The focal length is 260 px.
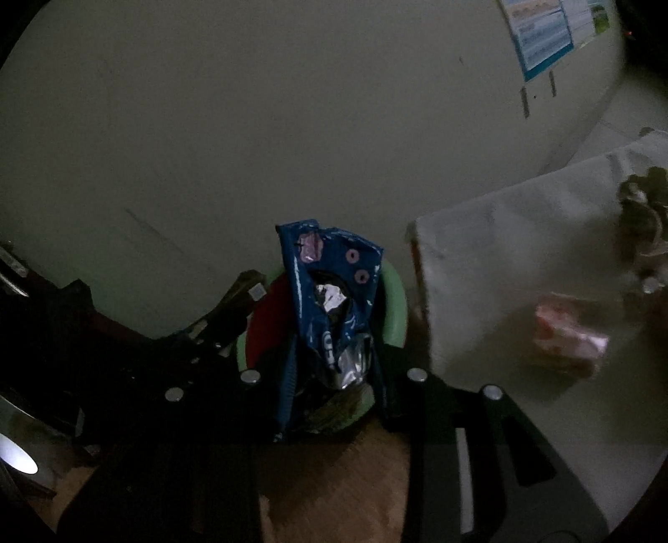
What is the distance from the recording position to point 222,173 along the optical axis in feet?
1.08

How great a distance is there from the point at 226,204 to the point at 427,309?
1.041 feet

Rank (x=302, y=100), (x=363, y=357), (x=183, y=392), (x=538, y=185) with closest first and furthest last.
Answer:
(x=183, y=392) < (x=363, y=357) < (x=538, y=185) < (x=302, y=100)

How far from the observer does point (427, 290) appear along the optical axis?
0.25 metres

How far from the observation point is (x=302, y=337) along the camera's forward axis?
0.10 meters

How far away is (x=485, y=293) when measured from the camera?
0.21 metres

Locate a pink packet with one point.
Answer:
(568, 338)

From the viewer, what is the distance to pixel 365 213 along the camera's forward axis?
46.0 cm

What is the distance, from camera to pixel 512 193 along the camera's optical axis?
0.784 feet

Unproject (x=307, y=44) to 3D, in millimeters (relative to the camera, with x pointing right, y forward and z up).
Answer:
(-35, 247, 291)

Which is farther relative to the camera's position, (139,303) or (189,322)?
(189,322)

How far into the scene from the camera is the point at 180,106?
0.25m

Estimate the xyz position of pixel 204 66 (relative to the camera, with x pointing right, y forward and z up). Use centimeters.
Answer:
(-16.5, 22.3, 25.2)

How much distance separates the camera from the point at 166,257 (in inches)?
14.93

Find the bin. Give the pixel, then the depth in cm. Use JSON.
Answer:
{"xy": [395, 309], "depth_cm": 23.1}

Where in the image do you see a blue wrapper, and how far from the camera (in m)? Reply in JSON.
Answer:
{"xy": [330, 288], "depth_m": 0.117}

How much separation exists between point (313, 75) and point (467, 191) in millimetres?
410

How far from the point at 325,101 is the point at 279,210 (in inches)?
7.33

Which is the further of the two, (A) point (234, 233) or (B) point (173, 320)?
(B) point (173, 320)

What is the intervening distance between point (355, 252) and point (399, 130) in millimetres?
345
